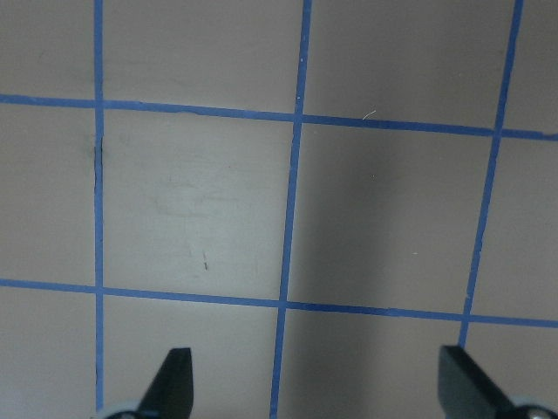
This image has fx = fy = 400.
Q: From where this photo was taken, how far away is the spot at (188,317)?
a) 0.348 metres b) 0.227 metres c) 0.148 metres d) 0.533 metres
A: d
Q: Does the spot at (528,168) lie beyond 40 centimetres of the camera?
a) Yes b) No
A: a
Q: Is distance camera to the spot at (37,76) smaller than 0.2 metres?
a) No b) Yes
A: a
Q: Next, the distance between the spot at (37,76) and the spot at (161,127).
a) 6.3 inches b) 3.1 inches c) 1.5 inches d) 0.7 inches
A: a
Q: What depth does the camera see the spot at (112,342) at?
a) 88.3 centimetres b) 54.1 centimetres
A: b
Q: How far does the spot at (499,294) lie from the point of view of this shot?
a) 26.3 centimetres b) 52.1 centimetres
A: b
